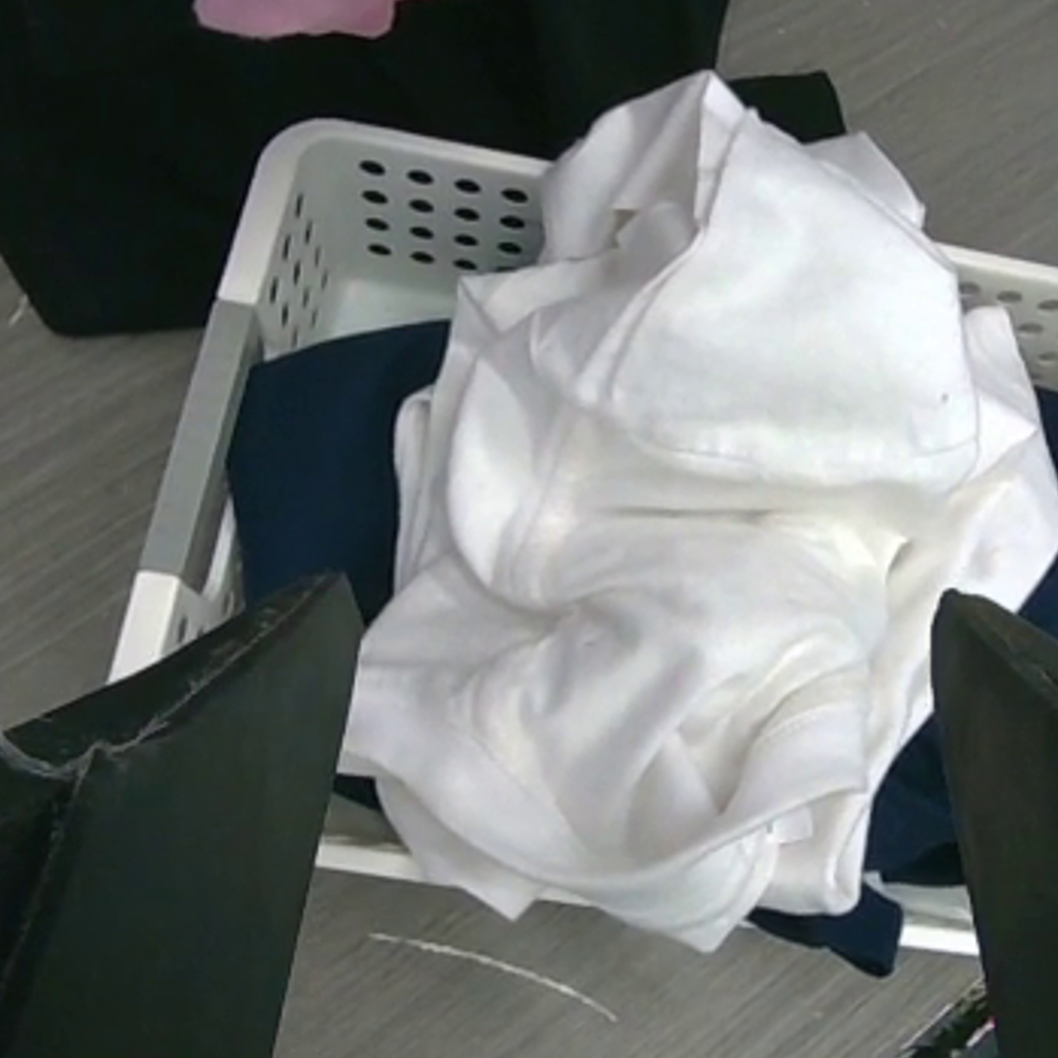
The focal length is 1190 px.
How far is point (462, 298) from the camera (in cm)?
34.7
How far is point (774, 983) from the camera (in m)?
0.375
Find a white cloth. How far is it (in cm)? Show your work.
Position in the image: (707, 456)
Opposite edges: (482, 899), (899, 174)
Size in pixels = sqrt((899 - 482)^2 + (899 - 174)^2) = 836 px
Physical size: about 21.6 cm
Distance from the camera = focal length * physical size / size in pixels = 1190 * 21.6 / 836 = 30.7 cm
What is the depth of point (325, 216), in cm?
38.2
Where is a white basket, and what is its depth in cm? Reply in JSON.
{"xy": [365, 219], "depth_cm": 39.3}
